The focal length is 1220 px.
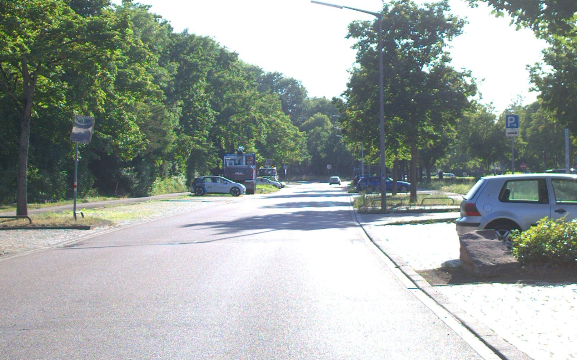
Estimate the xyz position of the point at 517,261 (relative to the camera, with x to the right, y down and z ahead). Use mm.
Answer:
(3249, 1145, 17381)

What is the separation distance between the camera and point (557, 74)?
6090 cm

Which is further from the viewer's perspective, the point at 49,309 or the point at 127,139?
the point at 127,139

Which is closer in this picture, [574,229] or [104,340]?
[104,340]

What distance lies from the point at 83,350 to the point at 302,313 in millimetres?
3635

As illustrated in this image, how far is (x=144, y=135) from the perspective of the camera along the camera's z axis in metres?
72.1

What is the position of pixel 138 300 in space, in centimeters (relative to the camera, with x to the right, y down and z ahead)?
(-187, 149, 1523)

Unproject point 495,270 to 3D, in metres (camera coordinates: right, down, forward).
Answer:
(2.88, 1.25, 17.10)

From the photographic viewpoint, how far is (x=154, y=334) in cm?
1187

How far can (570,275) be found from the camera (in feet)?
55.1

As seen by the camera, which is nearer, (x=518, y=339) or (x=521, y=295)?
(x=518, y=339)

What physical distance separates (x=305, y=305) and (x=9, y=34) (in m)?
13.9

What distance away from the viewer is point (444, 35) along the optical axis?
58.2 m

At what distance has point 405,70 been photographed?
57270 mm

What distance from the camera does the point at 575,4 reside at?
679 inches

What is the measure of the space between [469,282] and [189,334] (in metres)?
6.58

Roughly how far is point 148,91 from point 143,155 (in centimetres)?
486

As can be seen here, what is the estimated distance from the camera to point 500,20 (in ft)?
58.7

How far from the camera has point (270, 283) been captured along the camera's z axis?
17821 millimetres

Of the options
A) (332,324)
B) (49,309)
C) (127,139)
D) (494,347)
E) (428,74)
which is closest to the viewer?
(494,347)

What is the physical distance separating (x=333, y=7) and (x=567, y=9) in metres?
31.9

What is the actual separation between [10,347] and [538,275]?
27.3 feet

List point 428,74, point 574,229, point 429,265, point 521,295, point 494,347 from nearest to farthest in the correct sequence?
point 494,347 → point 521,295 → point 574,229 → point 429,265 → point 428,74
